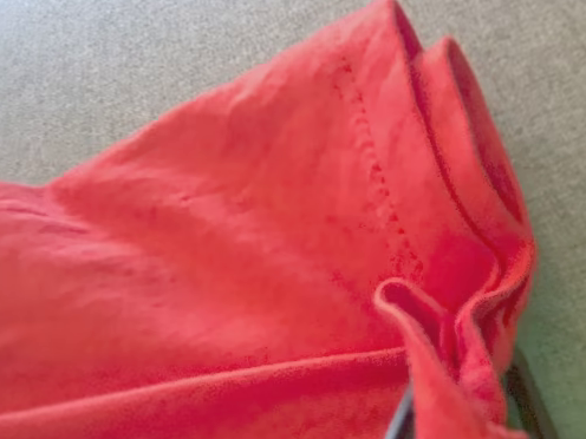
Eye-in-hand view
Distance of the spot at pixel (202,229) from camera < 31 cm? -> Yes.
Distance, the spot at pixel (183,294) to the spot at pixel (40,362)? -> 3.7 cm or so.
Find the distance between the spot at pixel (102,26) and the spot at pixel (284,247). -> 14.7 cm or so.
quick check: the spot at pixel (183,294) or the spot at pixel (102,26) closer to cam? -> The spot at pixel (183,294).
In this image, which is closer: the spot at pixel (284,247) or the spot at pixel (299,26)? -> Going with the spot at pixel (284,247).
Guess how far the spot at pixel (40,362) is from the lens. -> The depth is 14.7 cm.
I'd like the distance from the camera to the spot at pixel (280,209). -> Its depth is about 13.1 cm.
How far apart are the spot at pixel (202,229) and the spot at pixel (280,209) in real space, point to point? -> Estimated: 1.9 cm.
